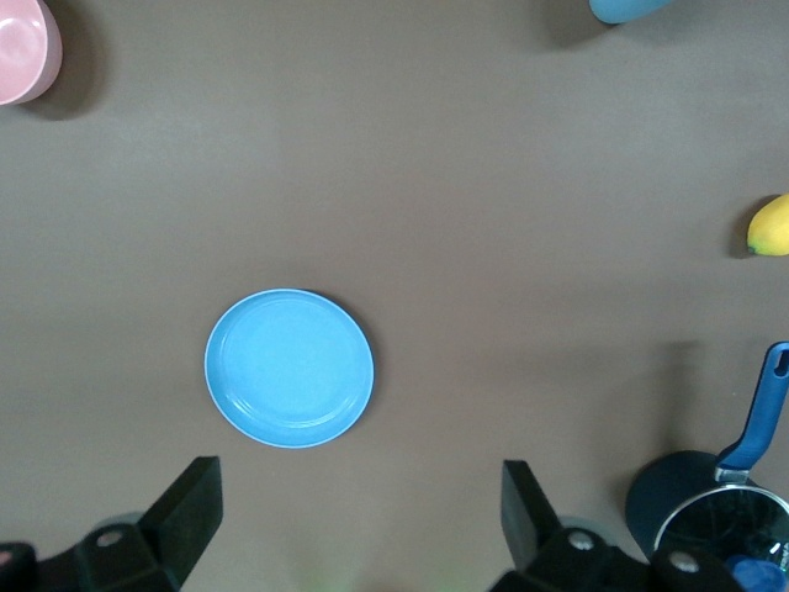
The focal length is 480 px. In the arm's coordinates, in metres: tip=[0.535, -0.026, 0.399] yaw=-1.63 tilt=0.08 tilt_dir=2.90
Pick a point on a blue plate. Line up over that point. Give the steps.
Blue plate: at (287, 368)
Spot straight below the gripper: (389, 282)
Error right in the image: about -0.125 m
Error up in the image: about -0.103 m
Image right, in the arm's axes = (cos(yaw), sin(yaw)) = (cos(-1.63), sin(-1.63)) = (-0.059, -0.998)
Image up, in the arm's axes = (-sin(yaw), cos(yaw)) = (0.998, -0.059)
Move = error right * image right + error up * image up = -0.125 * (-0.059, -0.998) + (-0.103) * (0.998, -0.059) = (-0.095, 0.131) m
Goal = tip + move = (0.535, -0.026) + (-0.095, 0.131) = (0.440, 0.105) m
Length of the move = sqrt((-0.095)^2 + 0.131^2) = 0.162 m
Lined up already (within 0.02 m)? 0.162 >= 0.02, so no
